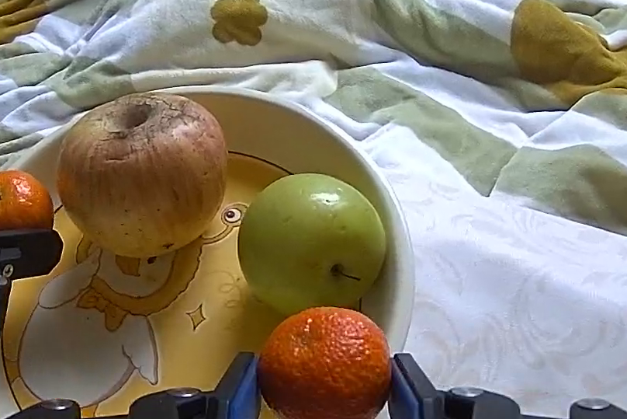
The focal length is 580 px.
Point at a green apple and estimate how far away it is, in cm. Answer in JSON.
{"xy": [310, 233], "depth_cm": 19.7}
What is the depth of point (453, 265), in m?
0.243
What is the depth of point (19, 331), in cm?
22.8
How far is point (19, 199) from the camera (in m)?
0.200
